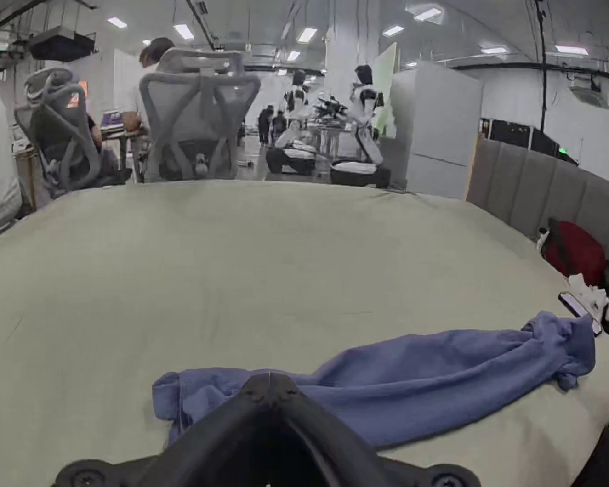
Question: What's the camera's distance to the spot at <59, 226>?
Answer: 0.523 metres

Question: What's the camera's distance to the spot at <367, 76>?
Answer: 2.619 metres

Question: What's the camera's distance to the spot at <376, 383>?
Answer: 0.203 metres

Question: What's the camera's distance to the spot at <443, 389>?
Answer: 0.193 metres

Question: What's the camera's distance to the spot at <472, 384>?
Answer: 0.200 metres

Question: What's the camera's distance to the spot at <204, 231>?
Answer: 0.549 metres

